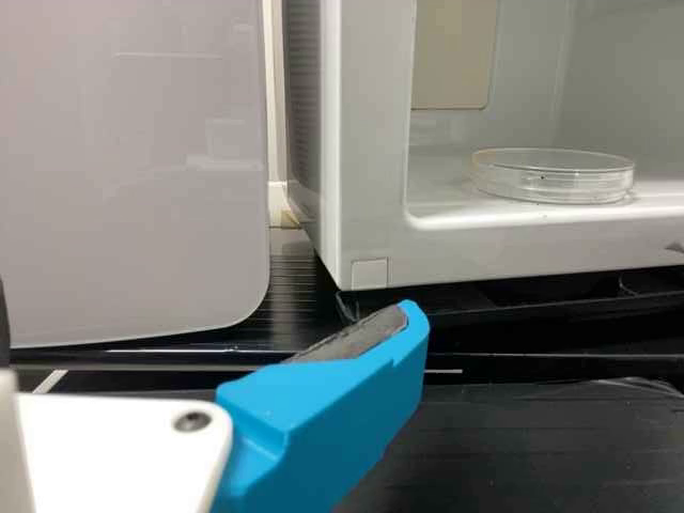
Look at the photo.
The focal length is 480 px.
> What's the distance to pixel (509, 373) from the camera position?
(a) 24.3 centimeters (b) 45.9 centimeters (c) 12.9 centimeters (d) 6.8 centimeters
a
